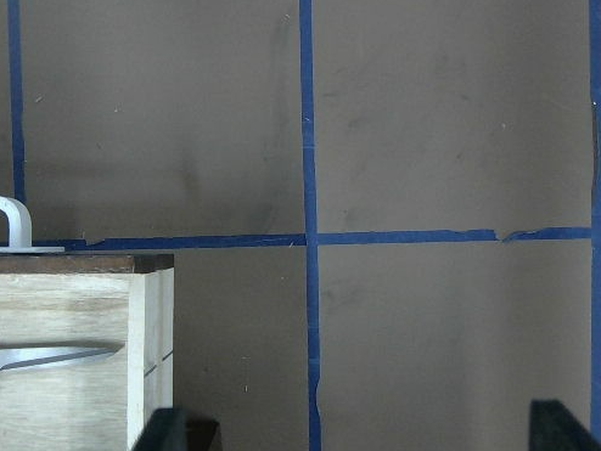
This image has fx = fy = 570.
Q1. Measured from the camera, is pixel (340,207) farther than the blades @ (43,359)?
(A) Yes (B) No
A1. A

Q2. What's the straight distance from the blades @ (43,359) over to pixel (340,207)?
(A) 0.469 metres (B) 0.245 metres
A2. B

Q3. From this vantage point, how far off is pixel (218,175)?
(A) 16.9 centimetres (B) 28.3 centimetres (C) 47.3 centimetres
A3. C

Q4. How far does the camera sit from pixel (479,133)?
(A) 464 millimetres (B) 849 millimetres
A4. A

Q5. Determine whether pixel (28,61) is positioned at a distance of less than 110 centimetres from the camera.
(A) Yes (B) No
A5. A

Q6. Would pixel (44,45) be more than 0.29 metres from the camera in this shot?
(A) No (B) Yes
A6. B

